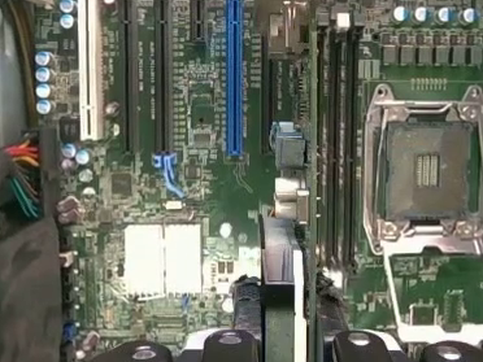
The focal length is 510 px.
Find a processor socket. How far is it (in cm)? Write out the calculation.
Location: (427, 166)
Edges: (426, 101), (426, 248)
Size in pixels = 248 - 101 = 147 px
Physical size ≈ 8.7 cm
Distance from the camera = focal length × physical size / size in pixels = 510 × 8.7 / 147 = 30.2 cm
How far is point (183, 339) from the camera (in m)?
0.310
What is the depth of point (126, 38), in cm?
28.8
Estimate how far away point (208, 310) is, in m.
0.310
